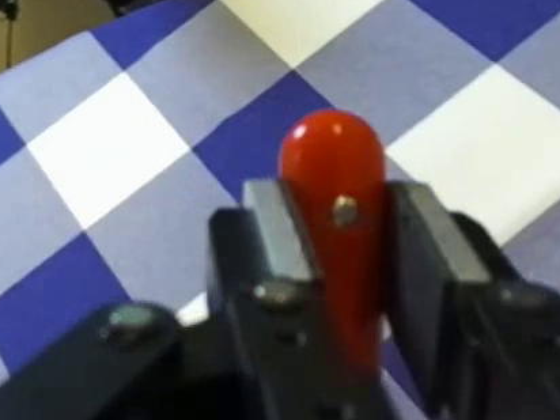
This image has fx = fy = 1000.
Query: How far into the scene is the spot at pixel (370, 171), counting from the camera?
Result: Maybe 17 cm.
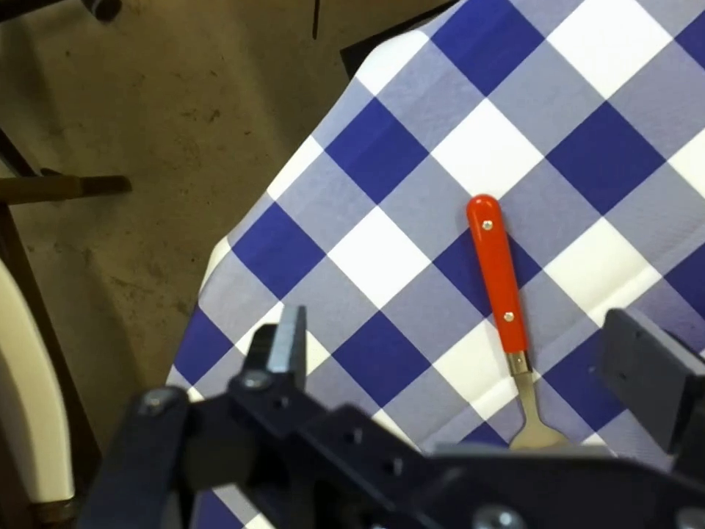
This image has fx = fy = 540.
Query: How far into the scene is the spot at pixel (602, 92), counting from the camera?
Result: Maybe 27 cm.
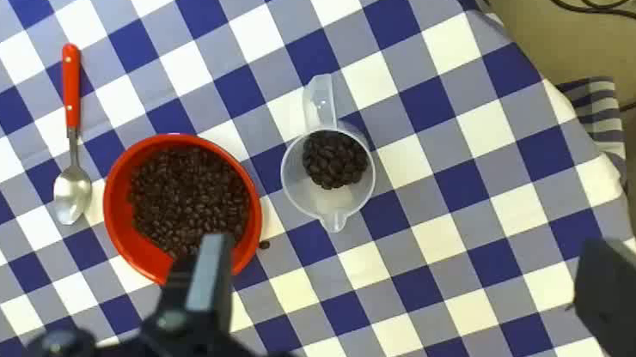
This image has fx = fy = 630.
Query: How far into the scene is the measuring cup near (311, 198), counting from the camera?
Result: Maybe 61 cm.
